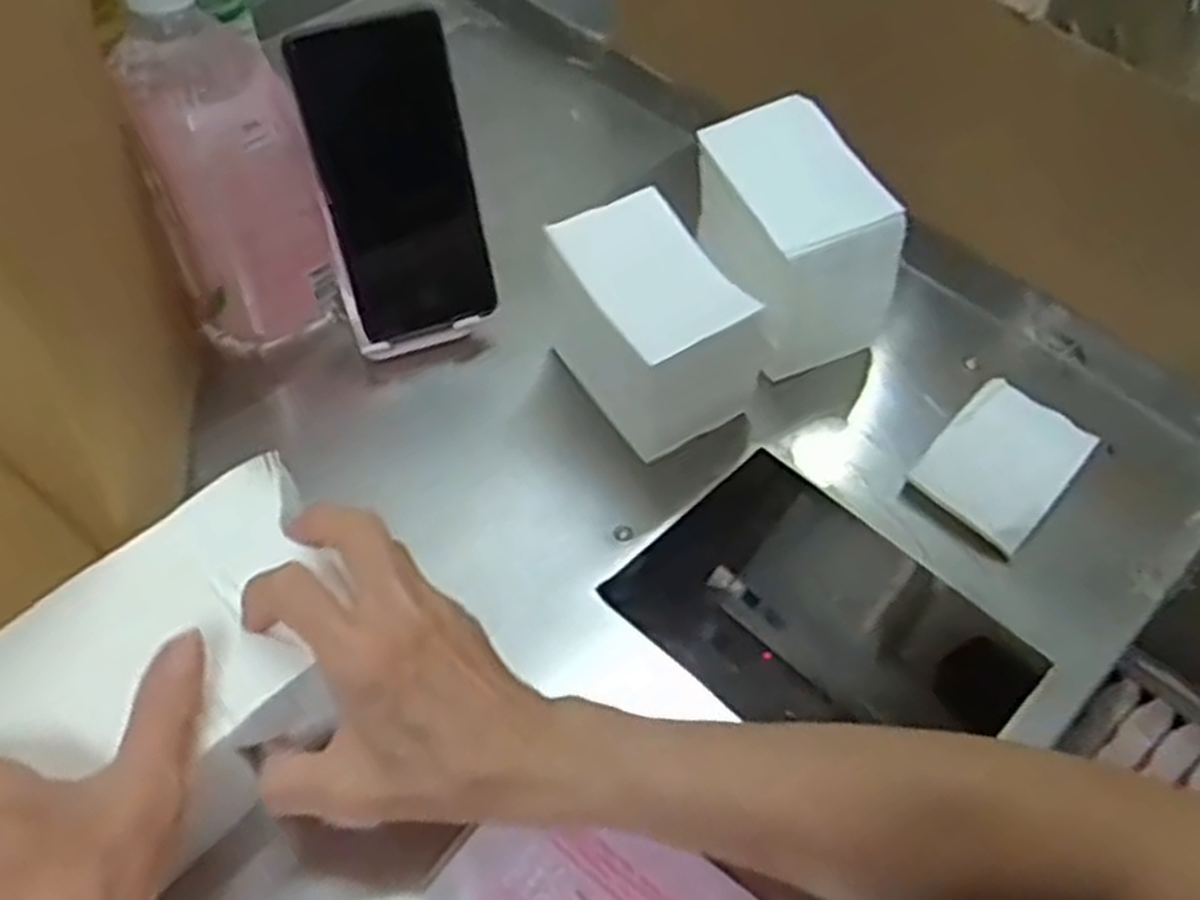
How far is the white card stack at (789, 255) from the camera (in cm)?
55.5
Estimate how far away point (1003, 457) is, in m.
0.518
